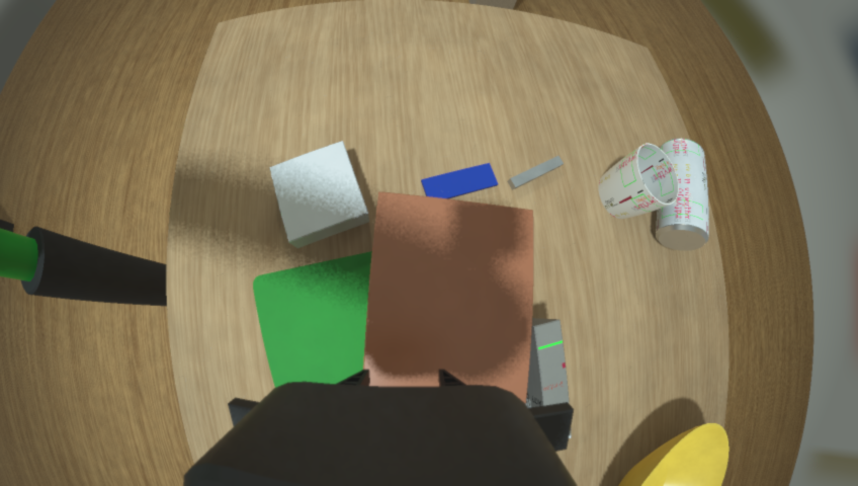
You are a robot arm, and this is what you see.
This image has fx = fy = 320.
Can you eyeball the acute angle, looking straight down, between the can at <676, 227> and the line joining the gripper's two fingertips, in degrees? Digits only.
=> 70
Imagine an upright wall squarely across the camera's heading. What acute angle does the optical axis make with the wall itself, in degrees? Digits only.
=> 14
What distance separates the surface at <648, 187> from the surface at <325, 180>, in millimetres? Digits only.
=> 325
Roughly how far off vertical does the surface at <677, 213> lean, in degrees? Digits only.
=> 27
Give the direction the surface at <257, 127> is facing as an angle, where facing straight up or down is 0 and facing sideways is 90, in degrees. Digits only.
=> 0
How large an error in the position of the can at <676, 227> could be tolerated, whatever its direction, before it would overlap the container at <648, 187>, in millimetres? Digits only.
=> 18
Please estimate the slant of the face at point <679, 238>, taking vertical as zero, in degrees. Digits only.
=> 0
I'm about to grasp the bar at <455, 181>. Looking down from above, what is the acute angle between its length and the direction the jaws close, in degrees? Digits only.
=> 18
